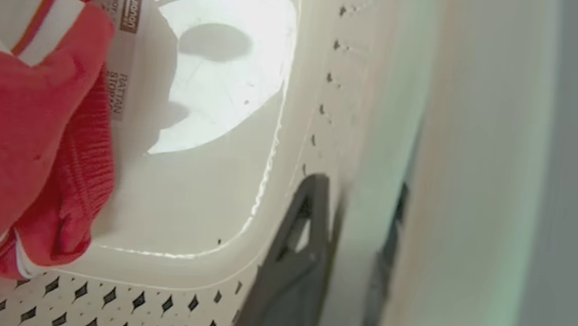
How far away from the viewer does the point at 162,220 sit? 9.9 inches.
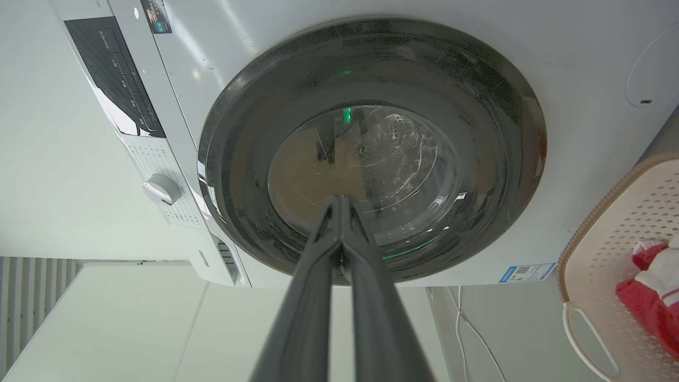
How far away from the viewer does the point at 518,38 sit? 11.6 inches.
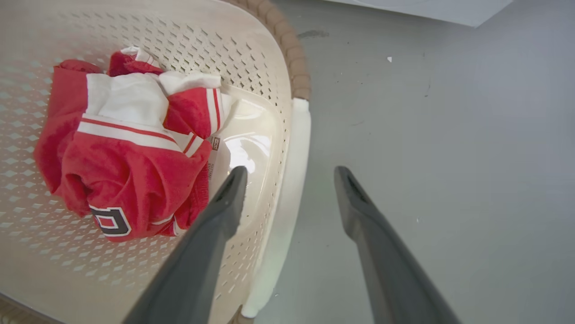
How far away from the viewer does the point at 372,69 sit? 9.7 inches.
